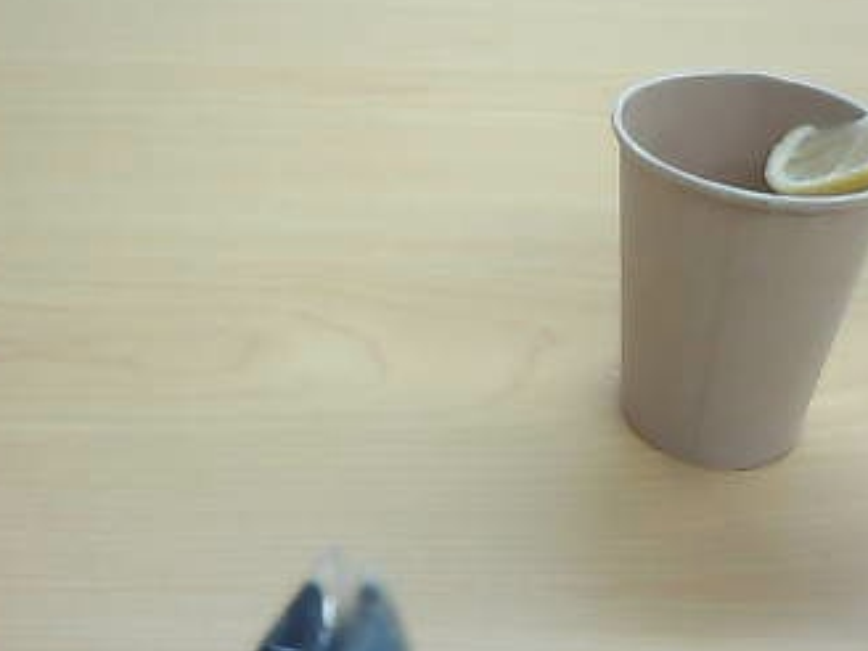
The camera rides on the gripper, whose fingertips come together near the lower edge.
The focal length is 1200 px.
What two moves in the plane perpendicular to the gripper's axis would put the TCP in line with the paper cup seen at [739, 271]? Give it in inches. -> To line the gripper up with the paper cup seen at [739, 271] in its own frame, it should move 3 inches right and 4 inches down.
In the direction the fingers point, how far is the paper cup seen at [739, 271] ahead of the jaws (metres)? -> 0.18 metres from the fingertips.
